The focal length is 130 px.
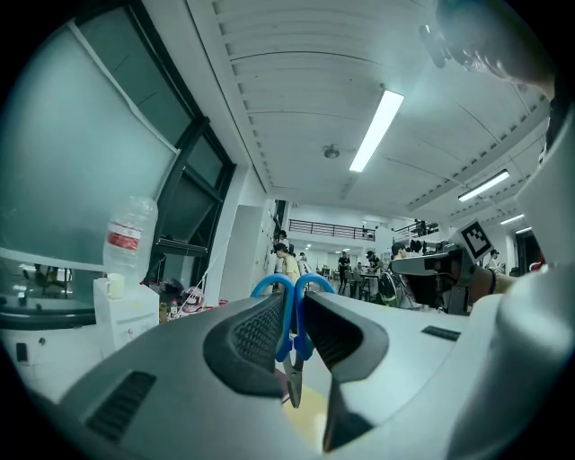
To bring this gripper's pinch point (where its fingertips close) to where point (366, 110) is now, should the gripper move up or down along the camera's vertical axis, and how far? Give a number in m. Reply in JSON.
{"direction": "up", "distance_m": 1.399}

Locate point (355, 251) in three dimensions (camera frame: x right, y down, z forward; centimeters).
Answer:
(231.4, 80.1, 450.4)

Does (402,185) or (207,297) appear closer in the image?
(207,297)

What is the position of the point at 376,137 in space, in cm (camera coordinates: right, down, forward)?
(93.8, -97.7, 116.1)

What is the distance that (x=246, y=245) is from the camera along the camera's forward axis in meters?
1.759

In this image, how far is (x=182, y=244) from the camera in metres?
1.272

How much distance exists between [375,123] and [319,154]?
1.086m

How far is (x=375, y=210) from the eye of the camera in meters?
2.957

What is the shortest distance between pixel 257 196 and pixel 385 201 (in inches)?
119.16

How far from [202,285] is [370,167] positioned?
123.34 inches

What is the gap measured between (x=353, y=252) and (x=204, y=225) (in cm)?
449.6

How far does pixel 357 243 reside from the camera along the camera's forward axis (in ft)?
14.354

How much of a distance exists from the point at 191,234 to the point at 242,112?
69.37 inches

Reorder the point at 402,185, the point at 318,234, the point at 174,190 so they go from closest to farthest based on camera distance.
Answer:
1. the point at 174,190
2. the point at 402,185
3. the point at 318,234

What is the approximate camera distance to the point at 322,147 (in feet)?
6.149

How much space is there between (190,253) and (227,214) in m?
0.755

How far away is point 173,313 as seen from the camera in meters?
0.907

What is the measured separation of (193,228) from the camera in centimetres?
169.4

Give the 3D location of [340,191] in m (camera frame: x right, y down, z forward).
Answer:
(1.193, -0.855, 3.008)

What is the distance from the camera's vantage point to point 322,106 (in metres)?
1.236

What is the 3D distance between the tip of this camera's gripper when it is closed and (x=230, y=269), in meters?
1.834

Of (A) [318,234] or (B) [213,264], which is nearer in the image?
(B) [213,264]

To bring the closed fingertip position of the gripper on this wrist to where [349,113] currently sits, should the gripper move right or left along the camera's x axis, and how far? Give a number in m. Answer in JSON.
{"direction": "right", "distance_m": 0.698}

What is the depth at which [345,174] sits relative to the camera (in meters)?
2.384

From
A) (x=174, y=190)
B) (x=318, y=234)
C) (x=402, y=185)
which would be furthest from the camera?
(x=318, y=234)

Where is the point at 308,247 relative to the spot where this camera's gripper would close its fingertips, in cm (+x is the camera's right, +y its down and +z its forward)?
(65.1, 61.2, 457.5)

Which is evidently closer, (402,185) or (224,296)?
(224,296)
